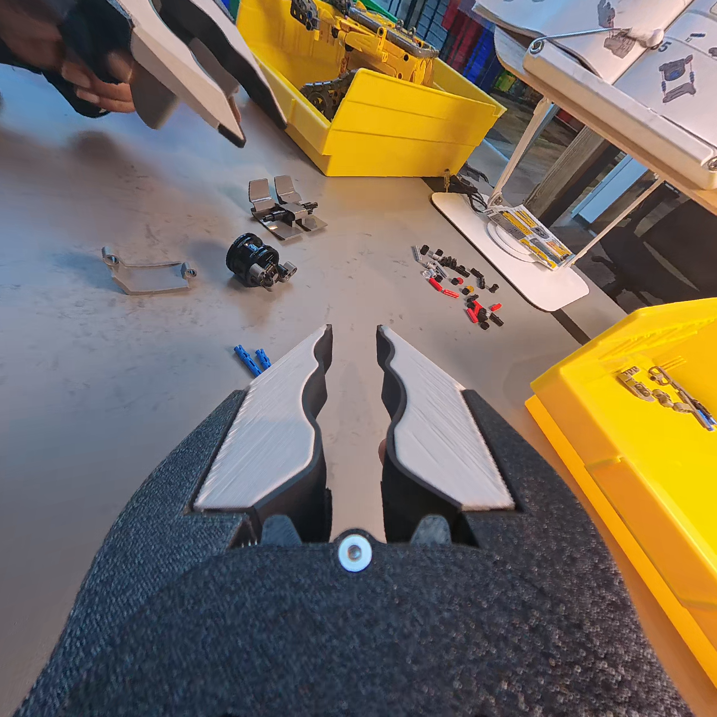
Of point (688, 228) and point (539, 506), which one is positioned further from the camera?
point (688, 228)

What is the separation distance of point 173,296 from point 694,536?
12.80 inches

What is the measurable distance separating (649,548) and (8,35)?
493 millimetres

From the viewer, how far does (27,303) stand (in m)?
0.158

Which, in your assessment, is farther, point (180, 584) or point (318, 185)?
point (318, 185)

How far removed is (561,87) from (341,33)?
0.233 m

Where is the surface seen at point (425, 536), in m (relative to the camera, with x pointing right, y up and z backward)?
(0.013, -0.034, -0.057)

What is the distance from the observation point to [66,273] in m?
0.174

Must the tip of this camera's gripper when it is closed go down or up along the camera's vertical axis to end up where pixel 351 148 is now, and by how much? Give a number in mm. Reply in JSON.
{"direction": "up", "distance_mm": 216}

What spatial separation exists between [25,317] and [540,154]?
17.050ft

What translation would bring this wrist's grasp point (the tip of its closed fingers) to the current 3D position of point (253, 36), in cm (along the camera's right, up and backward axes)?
(-12.5, 36.8, -20.4)

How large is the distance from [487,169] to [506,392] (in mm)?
3555

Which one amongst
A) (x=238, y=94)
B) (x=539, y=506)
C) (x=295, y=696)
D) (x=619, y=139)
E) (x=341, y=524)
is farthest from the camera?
(x=238, y=94)

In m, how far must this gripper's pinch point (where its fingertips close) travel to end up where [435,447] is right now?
0.088

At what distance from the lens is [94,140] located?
0.244 meters

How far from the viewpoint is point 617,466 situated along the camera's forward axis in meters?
0.180

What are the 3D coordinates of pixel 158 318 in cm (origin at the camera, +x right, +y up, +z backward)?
(-11.9, 2.4, -17.9)

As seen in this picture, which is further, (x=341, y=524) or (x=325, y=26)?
(x=325, y=26)

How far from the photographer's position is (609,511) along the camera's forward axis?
20.2 cm

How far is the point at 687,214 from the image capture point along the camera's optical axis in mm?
1572

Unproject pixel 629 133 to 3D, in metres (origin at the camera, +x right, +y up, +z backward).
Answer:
(0.241, 0.201, -0.268)

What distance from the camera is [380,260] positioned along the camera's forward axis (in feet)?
0.961

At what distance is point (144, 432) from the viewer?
0.474 ft

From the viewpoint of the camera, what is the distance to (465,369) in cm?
24.9

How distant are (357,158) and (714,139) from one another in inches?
12.21

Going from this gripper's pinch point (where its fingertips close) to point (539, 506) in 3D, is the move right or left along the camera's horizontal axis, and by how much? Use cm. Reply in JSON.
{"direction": "right", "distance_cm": 3.8}

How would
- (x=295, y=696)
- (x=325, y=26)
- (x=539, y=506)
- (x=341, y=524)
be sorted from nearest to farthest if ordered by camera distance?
(x=295, y=696)
(x=539, y=506)
(x=341, y=524)
(x=325, y=26)
